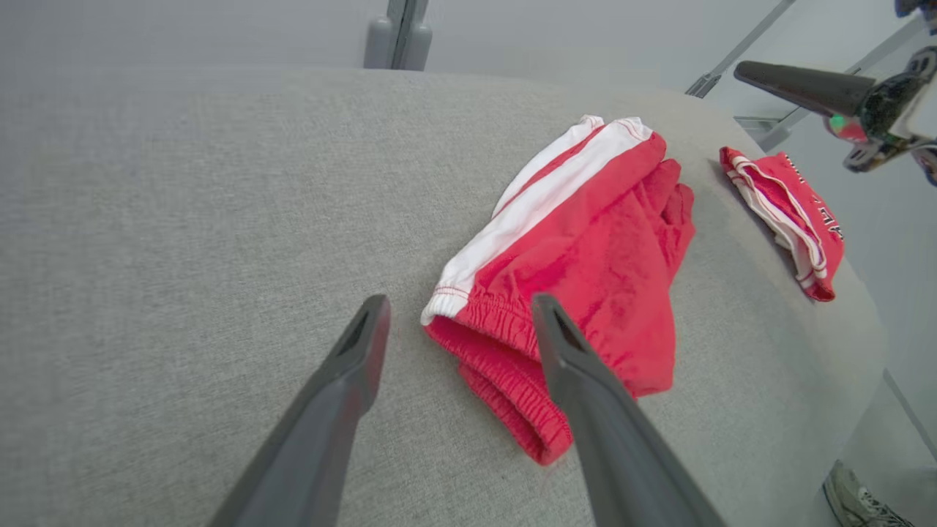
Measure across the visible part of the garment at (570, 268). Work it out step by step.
Actual size ≈ 17.5 cm
Edges: (506, 188), (667, 389)
Size in pixels = sqrt((667 - 506)^2 + (389 - 188)^2) = 258 px
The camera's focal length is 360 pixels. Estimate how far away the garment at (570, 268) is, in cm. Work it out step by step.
Depth = focal length * actual size / size in pixels = 360 * 17.5 / 258 = 24.4 cm
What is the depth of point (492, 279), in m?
0.189
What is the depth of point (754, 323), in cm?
33.5
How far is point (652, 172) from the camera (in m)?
0.330
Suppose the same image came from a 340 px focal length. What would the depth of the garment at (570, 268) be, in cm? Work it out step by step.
Depth = focal length * actual size / size in pixels = 340 * 17.5 / 258 = 23.1 cm
